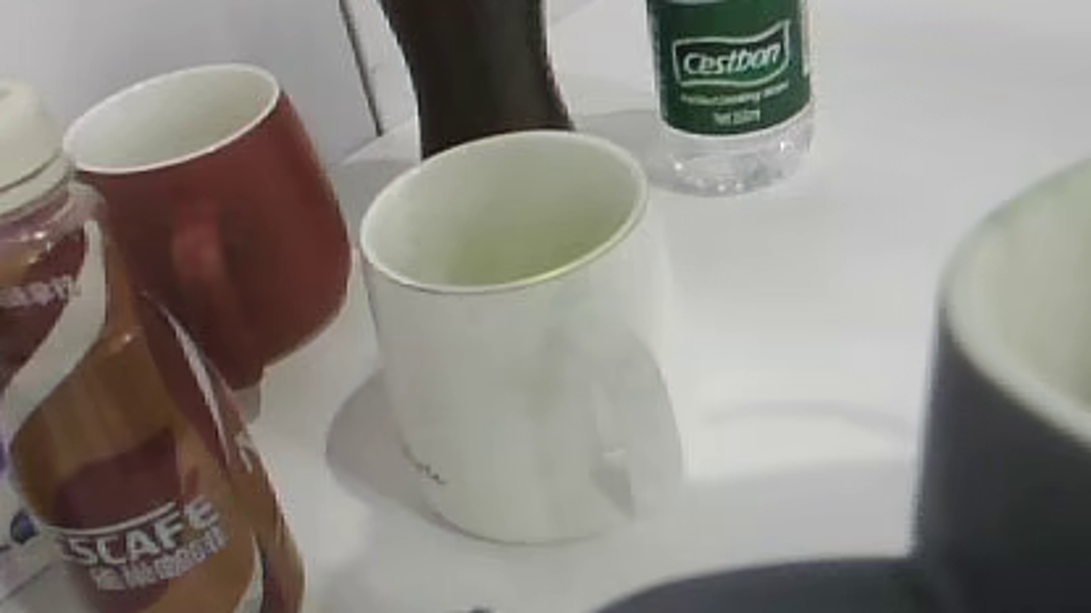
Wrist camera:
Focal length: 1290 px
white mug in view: yes
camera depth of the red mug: 43.0 centimeters
